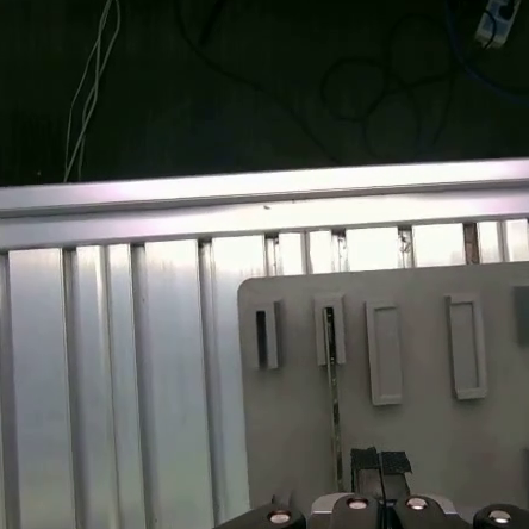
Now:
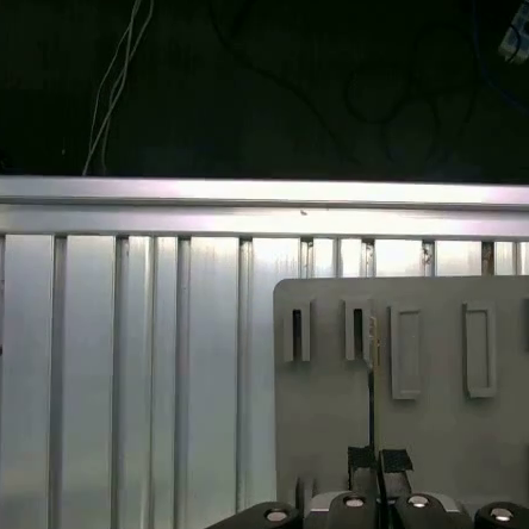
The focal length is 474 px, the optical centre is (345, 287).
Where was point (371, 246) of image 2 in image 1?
[343, 237]
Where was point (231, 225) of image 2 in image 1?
[188, 226]
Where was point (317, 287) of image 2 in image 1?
[284, 286]
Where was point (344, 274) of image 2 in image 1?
[315, 270]
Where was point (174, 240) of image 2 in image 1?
[127, 247]
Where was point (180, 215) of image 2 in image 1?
[132, 219]
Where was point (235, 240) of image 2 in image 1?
[193, 242]
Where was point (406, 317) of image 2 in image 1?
[383, 314]
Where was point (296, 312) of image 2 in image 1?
[259, 314]
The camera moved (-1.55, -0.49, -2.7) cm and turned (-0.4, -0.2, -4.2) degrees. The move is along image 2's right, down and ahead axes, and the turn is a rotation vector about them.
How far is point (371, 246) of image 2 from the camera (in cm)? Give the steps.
Same point in image 1: (343, 237)
Lens distortion: small
Corrected for the turn = (343, 237) rotated by (0.4, 0.2, 4.2) degrees = (348, 234)
Disparity in x = 348 - 371 = -23 px
Pixels from centre = 348 - 345 = 3 px
Depth = (focal length * move right - pixels from centre * move ahead) / disparity = (474 * (-1.55) - 3 * (-2.7)) / (-23) = (-734.7 - (-8.1)) / (-23) = -726.6 / (-23) = 31.6 cm
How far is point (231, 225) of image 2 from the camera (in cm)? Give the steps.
Same point in image 1: (188, 226)
Lens distortion: small
Corrected for the turn = (188, 226) rotated by (0.4, 0.2, 4.2) degrees = (195, 211)
Disparity in x = 195 - 231 = -36 px
Pixels from centre = 195 - 345 = -150 px
Depth = (focal length * move right - pixels from centre * move ahead) / disparity = (474 * (-1.55) - (-150) * (-2.7)) / (-36) = (-734.7 - 405) / (-36) = -1139.7 / (-36) = 31.7 cm
